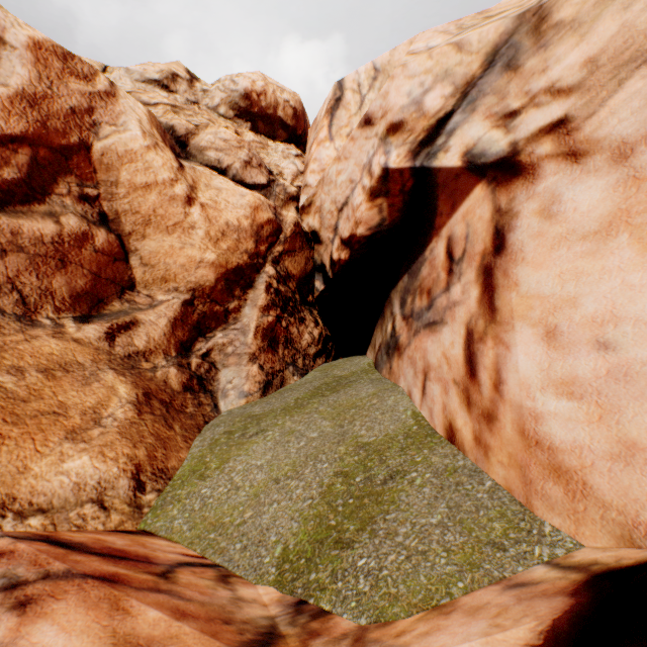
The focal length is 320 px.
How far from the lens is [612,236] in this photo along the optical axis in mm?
2959

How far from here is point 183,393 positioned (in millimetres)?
7484

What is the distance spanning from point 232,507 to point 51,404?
3.19m

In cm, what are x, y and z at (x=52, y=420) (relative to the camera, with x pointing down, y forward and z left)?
(144, 482, 404)

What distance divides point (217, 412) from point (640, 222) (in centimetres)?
819

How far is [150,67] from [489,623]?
14.6 meters

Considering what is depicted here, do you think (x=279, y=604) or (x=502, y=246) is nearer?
(x=279, y=604)

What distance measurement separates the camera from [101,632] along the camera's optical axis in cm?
232

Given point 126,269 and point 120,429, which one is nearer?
point 120,429

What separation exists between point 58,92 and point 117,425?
6133 millimetres

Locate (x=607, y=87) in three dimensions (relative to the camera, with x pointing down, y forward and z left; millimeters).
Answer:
(-2404, 3295, -2888)

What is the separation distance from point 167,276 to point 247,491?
5.07 m

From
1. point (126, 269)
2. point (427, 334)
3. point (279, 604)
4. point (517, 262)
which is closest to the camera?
point (279, 604)

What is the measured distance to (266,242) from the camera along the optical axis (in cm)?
866

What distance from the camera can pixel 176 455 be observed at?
20.4 ft

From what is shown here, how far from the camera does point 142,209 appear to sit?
6988mm

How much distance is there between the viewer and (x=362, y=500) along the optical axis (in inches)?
168

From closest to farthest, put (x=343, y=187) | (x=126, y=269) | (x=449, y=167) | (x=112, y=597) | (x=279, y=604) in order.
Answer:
1. (x=112, y=597)
2. (x=279, y=604)
3. (x=449, y=167)
4. (x=126, y=269)
5. (x=343, y=187)

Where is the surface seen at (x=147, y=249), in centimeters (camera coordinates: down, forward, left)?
(-167, 725, 396)

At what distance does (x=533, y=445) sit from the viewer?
3363mm

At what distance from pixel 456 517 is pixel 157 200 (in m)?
7.78

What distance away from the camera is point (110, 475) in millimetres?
4977
